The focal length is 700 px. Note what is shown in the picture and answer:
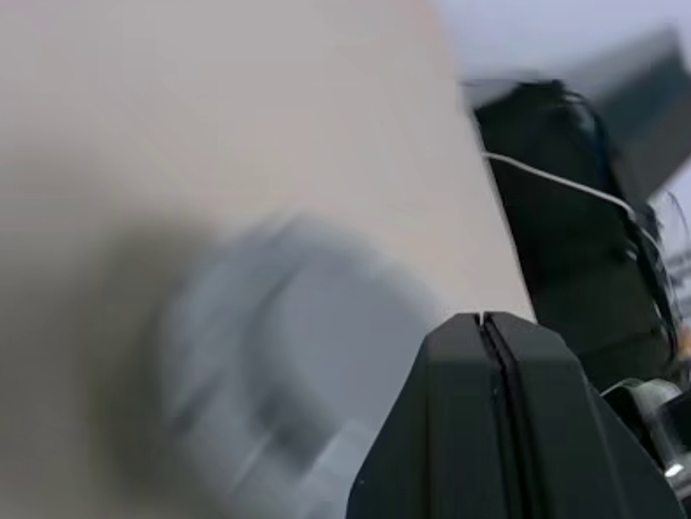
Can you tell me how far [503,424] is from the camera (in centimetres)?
6.8

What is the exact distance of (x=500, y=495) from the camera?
5.9cm

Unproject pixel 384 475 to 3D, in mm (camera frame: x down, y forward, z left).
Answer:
(21, 66, -4)

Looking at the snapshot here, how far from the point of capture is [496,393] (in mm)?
71

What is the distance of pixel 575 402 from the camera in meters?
0.066

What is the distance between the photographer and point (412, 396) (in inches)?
2.88

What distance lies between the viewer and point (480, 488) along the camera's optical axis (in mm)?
59

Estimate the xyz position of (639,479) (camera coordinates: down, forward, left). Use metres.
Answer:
(0.020, 0.060, -0.027)

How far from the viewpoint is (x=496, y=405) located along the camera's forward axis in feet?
0.230

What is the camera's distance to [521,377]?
0.069m

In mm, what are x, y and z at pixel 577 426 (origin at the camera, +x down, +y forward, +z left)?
(16, 63, -22)

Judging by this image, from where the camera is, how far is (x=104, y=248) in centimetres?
18.6
